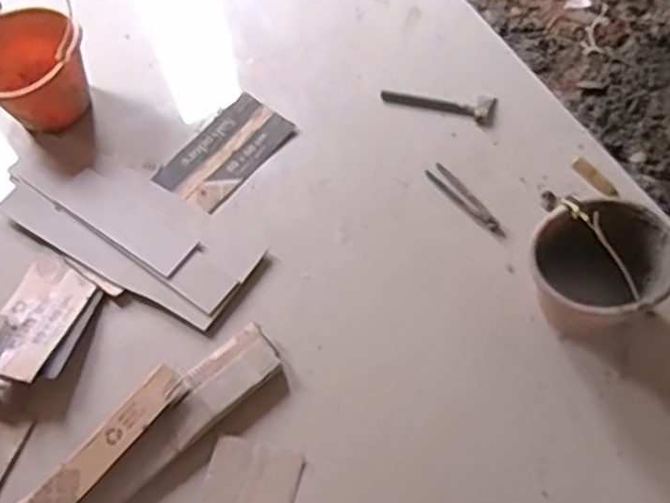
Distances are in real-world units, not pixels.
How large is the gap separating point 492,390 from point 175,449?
62.5 centimetres

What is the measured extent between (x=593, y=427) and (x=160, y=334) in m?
0.90

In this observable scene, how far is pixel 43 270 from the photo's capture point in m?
1.54

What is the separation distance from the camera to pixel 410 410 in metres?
1.33

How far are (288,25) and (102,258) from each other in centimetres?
84.2

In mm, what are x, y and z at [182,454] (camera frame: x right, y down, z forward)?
(-291, 389, 1312)

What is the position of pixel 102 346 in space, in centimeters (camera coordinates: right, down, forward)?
(-48.5, 20.0, 144.5)

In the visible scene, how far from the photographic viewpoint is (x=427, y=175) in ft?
5.39

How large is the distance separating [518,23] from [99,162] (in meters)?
1.18

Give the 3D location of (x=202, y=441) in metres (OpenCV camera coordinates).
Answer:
(-0.257, 0.368, 1.327)

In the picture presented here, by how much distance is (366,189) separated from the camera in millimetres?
1636

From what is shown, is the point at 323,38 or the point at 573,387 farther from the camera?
the point at 323,38

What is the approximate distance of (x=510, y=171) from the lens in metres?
1.63

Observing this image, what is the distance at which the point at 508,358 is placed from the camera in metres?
1.37

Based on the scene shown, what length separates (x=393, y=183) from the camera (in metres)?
1.64

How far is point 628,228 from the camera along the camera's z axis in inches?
52.91

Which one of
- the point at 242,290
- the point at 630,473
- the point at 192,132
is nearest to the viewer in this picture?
the point at 630,473

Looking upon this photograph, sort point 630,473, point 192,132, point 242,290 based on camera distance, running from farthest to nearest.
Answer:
point 192,132
point 242,290
point 630,473

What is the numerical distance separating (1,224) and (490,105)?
3.990 ft

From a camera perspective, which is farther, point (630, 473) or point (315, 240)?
point (315, 240)

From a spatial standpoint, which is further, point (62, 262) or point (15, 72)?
point (15, 72)

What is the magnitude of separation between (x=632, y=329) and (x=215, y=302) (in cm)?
87.7

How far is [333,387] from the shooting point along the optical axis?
54.35 inches
